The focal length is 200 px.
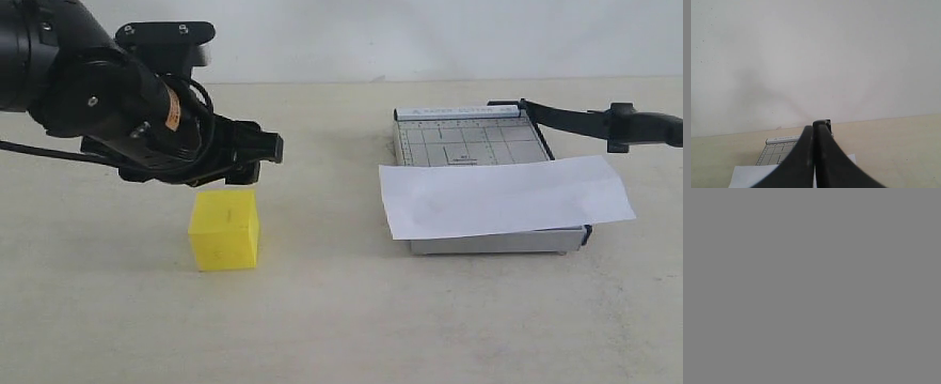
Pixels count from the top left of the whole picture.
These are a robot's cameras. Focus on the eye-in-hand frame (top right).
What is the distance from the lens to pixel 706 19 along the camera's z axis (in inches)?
23.83

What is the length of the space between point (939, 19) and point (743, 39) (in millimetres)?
581

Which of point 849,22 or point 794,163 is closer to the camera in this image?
point 794,163

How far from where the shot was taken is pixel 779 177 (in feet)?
0.221

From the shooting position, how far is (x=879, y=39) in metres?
0.587

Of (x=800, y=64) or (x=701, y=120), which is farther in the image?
(x=701, y=120)

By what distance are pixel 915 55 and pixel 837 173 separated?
61.7 cm

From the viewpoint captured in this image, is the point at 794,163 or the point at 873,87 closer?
the point at 794,163

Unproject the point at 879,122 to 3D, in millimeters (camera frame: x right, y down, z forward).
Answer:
(208, 94, 656)

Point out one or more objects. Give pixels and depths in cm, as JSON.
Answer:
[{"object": "board", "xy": [779, 149], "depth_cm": 52.8}]

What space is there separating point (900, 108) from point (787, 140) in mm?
380

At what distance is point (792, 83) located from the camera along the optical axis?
65.6 cm

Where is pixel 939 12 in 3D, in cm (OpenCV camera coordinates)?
(34.6, -22.9, 54.9)

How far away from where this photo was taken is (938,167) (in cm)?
43.5

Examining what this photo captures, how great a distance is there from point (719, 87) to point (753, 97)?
0.118 meters

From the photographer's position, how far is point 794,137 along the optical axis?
0.564 meters

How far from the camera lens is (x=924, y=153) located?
19.05 inches

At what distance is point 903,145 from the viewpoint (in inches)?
20.64
